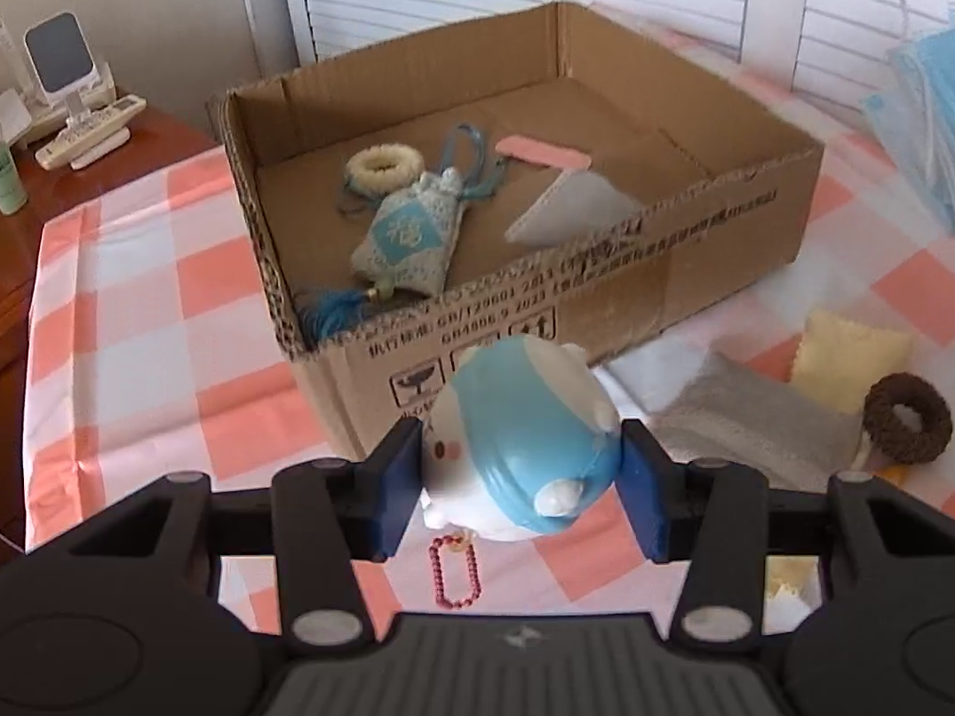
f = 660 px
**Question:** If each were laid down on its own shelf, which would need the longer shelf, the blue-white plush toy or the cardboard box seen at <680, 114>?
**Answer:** the cardboard box

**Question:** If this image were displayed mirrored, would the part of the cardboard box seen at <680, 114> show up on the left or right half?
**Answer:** left

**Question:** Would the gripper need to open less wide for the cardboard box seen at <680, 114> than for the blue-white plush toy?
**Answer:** no

